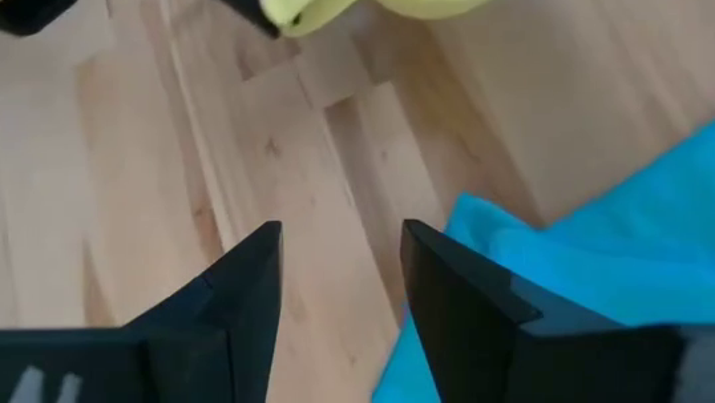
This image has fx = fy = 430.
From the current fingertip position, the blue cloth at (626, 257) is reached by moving 13.3 cm right, 5.0 cm down and 6.8 cm forward.
